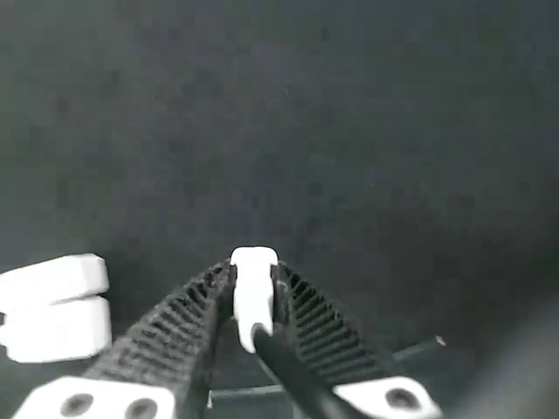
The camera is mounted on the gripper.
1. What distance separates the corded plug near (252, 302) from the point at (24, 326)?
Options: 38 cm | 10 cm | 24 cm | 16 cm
16 cm
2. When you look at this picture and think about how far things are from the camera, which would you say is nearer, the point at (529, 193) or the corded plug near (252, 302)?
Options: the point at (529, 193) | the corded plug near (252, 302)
the corded plug near (252, 302)
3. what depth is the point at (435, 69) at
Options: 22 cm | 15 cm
22 cm
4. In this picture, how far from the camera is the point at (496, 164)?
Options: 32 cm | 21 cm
21 cm
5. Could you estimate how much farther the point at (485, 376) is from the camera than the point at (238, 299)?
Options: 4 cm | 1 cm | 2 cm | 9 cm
9 cm
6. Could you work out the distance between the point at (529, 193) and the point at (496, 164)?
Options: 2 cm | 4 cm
2 cm
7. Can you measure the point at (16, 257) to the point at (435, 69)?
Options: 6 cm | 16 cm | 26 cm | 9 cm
26 cm
